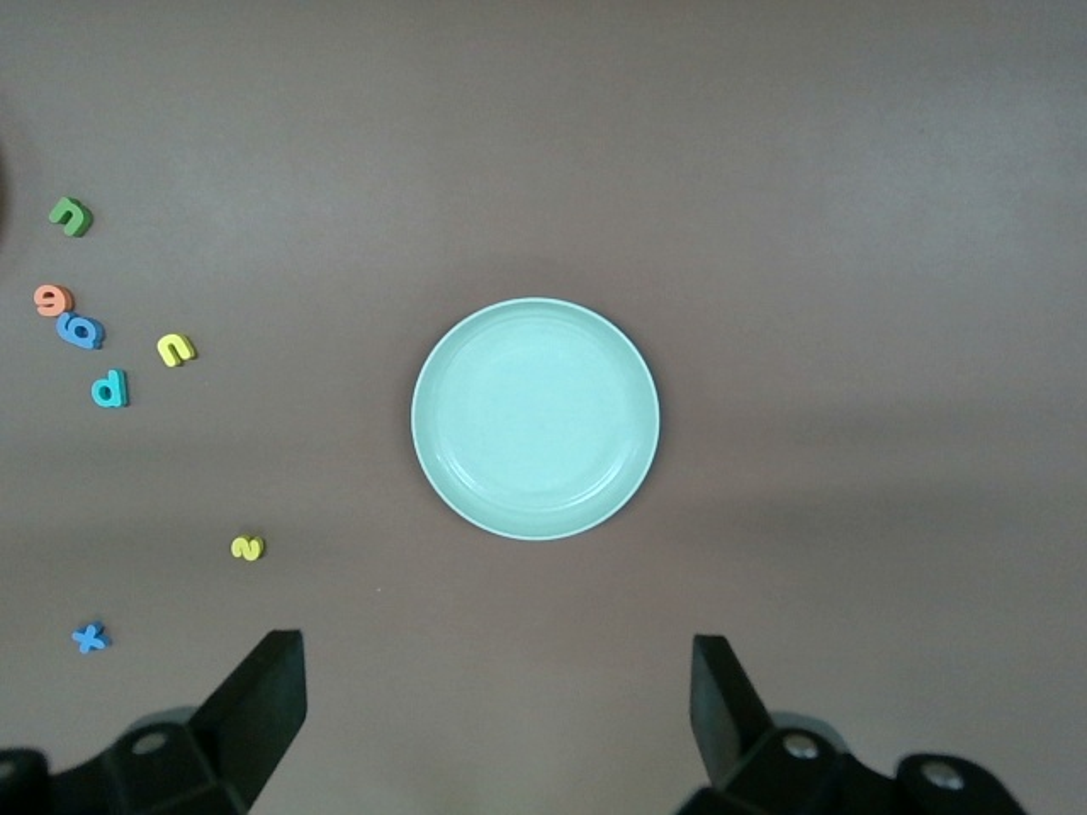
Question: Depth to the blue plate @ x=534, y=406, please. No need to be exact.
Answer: 54cm

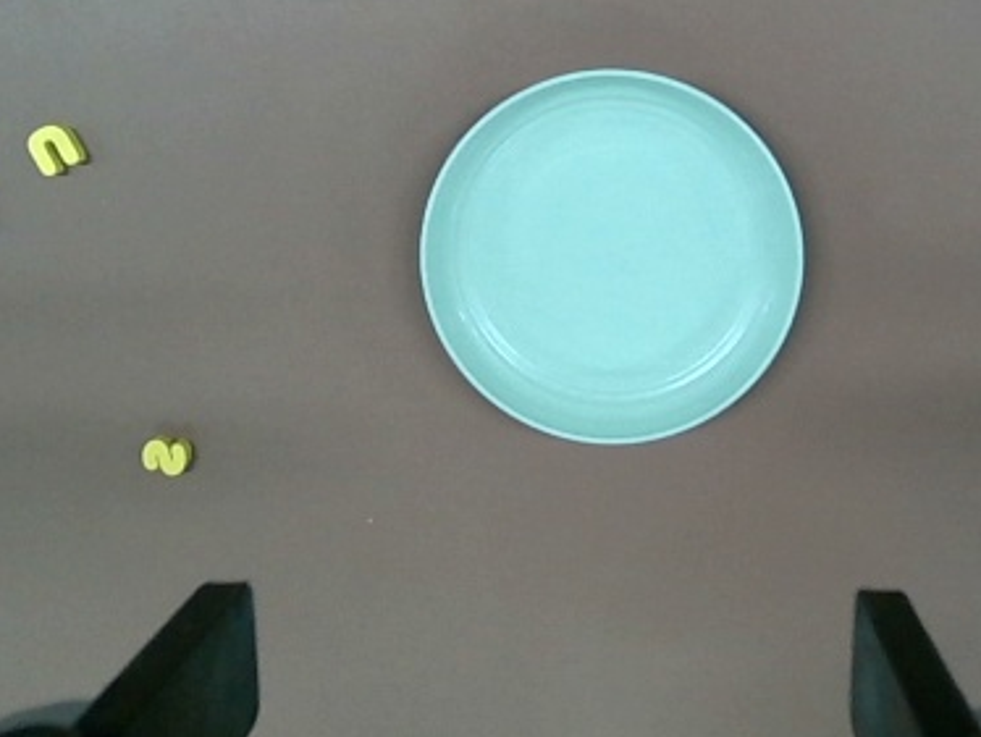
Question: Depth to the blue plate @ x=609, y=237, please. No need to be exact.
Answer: 54cm

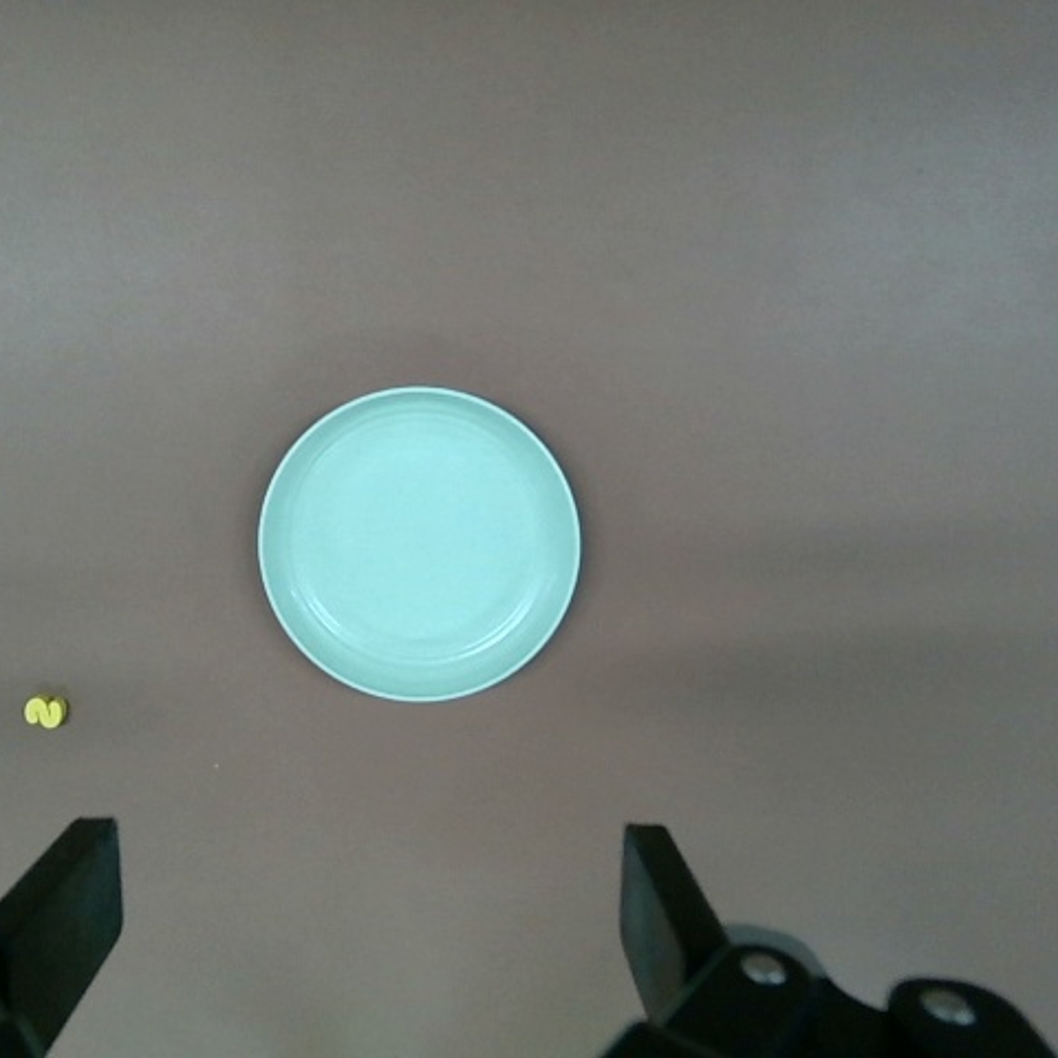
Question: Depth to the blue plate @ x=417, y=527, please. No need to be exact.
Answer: 54cm

